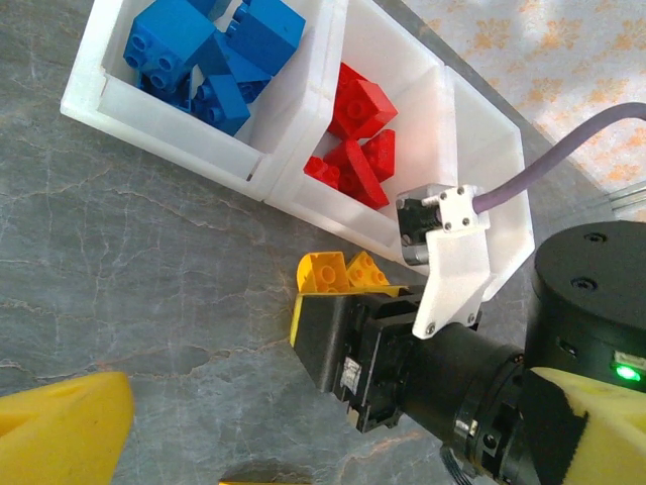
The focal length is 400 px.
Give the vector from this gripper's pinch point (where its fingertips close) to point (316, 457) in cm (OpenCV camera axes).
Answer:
(-0.2, 10.4, 16.4)

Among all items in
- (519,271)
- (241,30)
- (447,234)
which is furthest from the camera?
(519,271)

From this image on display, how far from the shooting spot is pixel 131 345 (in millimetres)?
214

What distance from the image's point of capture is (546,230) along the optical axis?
0.569 meters

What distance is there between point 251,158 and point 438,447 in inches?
10.65

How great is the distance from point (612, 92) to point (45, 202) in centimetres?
77.1

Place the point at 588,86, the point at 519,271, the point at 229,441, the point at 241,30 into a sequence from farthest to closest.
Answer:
the point at 588,86, the point at 519,271, the point at 241,30, the point at 229,441

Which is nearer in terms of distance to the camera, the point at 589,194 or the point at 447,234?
the point at 447,234

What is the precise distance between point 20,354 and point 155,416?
0.235 feet

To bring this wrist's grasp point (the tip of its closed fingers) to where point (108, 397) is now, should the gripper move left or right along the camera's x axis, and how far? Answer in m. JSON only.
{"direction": "left", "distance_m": 0.047}

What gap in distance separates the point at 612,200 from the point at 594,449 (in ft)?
3.043

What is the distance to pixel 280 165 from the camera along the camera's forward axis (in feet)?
0.811

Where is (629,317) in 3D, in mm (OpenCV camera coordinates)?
(80, 19, 101)

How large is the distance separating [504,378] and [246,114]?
0.213 m

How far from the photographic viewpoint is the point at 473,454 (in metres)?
0.169

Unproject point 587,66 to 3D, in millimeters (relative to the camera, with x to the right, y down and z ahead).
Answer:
(406, -266, 591)

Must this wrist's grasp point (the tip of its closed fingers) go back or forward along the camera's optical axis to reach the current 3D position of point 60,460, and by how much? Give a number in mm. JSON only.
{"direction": "back", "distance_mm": 22}

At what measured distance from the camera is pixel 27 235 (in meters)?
0.200

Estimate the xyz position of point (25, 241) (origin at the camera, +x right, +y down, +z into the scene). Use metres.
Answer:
(-0.148, -0.001, 0.199)

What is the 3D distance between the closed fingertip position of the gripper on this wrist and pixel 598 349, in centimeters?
7.6

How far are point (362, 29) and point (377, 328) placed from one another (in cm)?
25.7

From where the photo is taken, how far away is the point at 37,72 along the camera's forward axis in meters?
0.226

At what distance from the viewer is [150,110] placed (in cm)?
21.4

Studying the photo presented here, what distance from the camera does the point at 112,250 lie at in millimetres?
222

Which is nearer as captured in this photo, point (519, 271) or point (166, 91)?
point (166, 91)

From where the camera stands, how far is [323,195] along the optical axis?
269 millimetres

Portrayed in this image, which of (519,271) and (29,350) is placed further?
(519,271)
